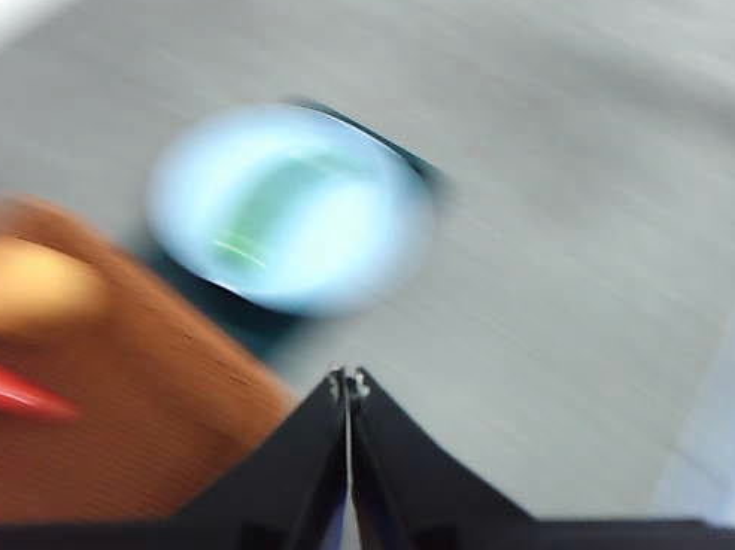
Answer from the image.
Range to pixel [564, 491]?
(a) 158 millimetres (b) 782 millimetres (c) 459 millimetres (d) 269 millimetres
c
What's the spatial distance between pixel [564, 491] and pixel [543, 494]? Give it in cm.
1.4 centimetres.
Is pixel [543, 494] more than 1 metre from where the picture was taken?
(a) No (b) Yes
a
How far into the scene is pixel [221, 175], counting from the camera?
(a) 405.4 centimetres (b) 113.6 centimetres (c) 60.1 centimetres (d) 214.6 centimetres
c
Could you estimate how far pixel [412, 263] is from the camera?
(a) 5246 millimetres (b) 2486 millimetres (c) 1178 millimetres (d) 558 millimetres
d
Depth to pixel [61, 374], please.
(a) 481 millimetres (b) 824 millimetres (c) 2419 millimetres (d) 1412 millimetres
a
